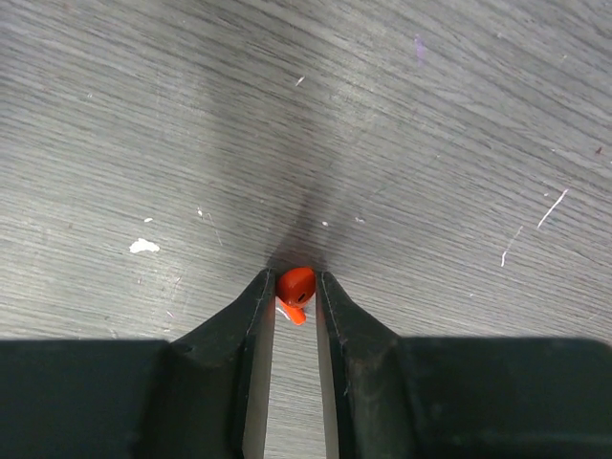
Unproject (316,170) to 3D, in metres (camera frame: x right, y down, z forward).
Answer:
(0.005, -0.021, 0.125)

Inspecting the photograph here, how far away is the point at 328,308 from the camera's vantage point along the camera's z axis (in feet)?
0.334

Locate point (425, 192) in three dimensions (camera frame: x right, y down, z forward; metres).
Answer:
(0.044, -0.015, 0.132)

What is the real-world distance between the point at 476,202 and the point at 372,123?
0.052 m

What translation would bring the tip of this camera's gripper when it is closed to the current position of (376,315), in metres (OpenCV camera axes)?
(0.036, 0.019, 0.021)

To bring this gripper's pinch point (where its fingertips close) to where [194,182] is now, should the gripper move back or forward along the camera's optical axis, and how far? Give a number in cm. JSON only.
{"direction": "back", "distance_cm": 2.5}

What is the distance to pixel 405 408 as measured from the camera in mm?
31

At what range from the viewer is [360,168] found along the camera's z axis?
12.5 centimetres

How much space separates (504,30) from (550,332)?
0.500ft

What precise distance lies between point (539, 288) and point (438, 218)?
0.069 m

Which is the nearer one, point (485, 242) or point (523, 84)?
point (523, 84)

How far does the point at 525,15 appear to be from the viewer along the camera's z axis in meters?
0.100

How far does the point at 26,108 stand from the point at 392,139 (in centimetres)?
10.9

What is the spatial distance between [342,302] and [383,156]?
0.050 metres

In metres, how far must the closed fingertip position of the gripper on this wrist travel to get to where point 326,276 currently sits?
0.018

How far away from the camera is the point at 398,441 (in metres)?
0.032

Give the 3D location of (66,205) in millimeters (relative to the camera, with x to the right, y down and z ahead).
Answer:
(-80, -10, 126)

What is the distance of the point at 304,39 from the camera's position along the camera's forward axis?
10.0 cm

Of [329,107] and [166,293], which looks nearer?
[329,107]

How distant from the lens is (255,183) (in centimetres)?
12.6

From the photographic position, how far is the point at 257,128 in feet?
0.376

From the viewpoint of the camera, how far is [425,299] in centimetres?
16.6

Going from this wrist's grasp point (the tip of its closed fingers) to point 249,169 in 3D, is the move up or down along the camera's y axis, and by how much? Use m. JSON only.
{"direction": "up", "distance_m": 0.039}

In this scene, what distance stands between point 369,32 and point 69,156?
0.097 m
